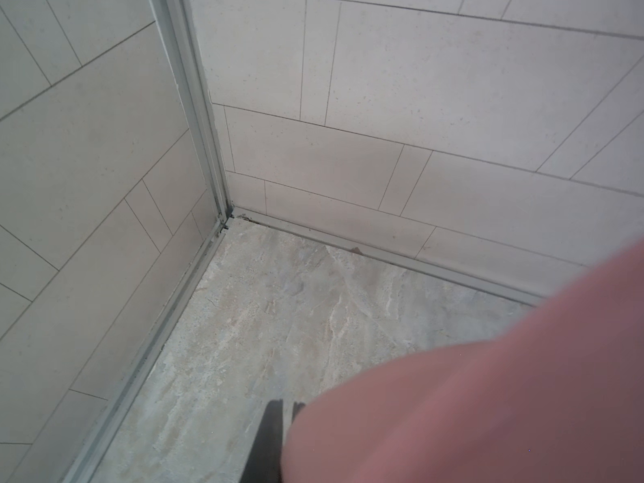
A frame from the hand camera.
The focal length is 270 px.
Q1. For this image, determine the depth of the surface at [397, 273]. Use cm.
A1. ~51.0 cm

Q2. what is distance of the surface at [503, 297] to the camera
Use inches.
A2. ~20.5 in

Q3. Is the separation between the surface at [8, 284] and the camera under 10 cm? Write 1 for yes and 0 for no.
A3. 0

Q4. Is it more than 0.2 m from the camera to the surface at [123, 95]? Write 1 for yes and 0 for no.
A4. 1

